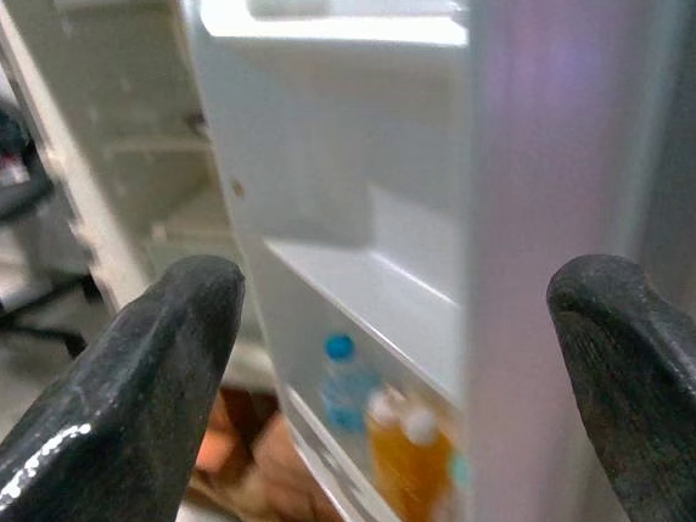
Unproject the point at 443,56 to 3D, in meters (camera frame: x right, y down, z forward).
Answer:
(0.041, -0.089, 0.211)

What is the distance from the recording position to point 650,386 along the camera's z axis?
0.068 meters

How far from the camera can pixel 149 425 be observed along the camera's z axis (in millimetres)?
64

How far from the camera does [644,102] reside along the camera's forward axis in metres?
0.195

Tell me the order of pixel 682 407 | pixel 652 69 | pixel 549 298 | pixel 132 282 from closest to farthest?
pixel 682 407 < pixel 549 298 < pixel 652 69 < pixel 132 282

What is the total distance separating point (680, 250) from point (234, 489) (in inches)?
37.60

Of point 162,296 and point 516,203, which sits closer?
point 162,296

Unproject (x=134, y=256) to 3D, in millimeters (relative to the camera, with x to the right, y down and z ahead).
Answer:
(-392, -9, 904)

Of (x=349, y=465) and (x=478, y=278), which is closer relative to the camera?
(x=478, y=278)

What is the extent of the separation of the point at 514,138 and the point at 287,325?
43.7 cm

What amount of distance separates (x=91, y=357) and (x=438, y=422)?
0.435 m

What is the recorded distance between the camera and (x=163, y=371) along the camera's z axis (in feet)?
0.219

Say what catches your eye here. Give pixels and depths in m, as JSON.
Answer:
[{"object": "door knock toppling orange bottles", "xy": [410, 464], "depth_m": 0.478}]

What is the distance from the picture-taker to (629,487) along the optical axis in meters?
0.074

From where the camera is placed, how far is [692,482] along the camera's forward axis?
0.202 ft

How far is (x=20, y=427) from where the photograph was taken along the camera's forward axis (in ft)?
0.192

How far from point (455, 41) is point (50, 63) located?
28.60 inches

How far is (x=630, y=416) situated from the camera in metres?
0.073
